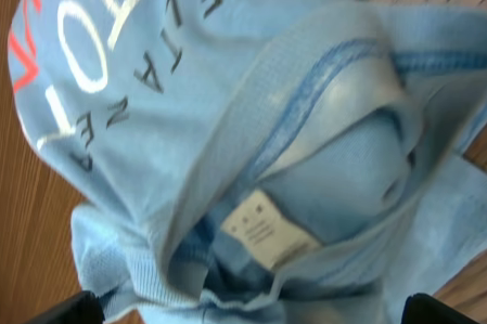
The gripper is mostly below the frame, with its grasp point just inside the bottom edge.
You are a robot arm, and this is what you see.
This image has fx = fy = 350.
Between the white tag and the blue cloth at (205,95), the end-of-arm tool is nearest to the white tag.
